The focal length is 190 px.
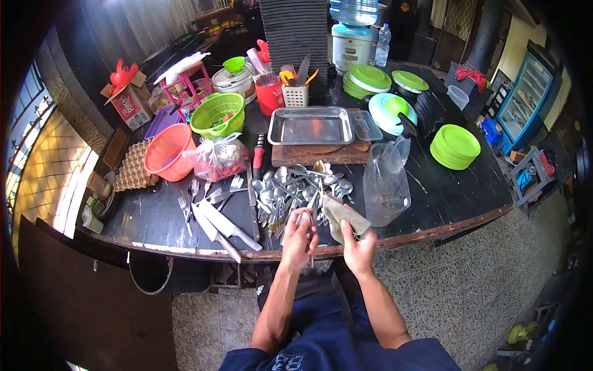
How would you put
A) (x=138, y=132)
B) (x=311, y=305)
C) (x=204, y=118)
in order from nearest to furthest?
(x=311, y=305) → (x=204, y=118) → (x=138, y=132)

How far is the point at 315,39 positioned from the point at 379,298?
0.899 meters

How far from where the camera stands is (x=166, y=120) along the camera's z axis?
37.66 inches

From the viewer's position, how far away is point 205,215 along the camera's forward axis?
0.603 metres

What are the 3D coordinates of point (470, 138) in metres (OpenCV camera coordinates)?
(0.719, -0.192, 0.528)

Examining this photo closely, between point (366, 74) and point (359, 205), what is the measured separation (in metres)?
0.667

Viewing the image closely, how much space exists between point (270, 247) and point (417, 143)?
728 millimetres

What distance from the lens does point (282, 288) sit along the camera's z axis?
1.231ft

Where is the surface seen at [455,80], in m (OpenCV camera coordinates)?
(2.203, -1.459, 1.653)

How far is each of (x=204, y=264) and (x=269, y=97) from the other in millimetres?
1077

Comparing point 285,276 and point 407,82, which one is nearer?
point 285,276

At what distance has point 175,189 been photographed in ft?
2.216

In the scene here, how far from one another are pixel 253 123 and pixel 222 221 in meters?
0.588

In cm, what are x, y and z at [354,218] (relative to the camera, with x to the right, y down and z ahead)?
(11.0, 6.8, 35.9)

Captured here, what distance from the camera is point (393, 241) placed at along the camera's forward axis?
527 mm

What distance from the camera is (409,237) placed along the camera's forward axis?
1.722 ft

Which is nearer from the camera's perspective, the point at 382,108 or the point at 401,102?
the point at 401,102

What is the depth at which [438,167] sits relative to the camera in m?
0.638

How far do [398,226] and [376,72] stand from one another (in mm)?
764

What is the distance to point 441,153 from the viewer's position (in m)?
0.593

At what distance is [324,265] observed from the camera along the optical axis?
1295mm

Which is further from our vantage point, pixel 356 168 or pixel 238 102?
pixel 238 102

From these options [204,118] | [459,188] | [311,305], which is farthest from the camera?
[204,118]
